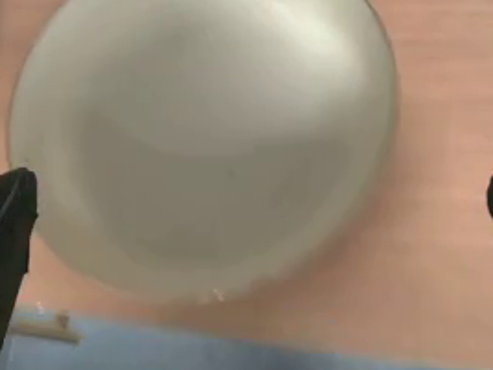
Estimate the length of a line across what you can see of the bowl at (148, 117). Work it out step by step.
Real span: about 15.8 cm
Opposite edges: (11, 117), (394, 117)
Span in the image = 394 - 11 = 383 px
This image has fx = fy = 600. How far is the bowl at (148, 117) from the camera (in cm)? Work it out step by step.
Distance from the camera = focal length * real span / span in the image = 600 * 15.8 / 383 = 24.8 cm
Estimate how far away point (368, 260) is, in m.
0.23
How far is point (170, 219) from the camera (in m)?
0.25
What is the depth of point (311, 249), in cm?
23.3
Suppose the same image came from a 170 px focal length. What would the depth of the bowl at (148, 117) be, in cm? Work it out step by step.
Distance from the camera = focal length * real span / span in the image = 170 * 15.8 / 383 = 7.0 cm
